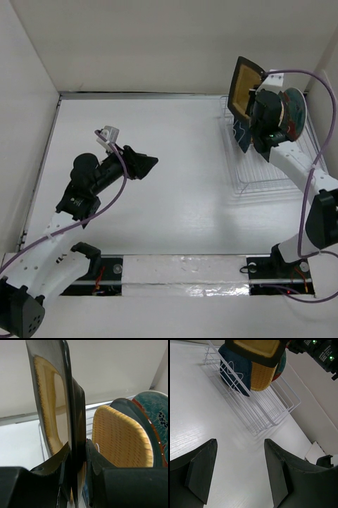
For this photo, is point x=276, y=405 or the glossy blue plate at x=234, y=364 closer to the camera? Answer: the glossy blue plate at x=234, y=364
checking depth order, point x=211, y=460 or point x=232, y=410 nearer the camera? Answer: point x=211, y=460
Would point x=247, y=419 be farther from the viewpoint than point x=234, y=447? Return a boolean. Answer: true
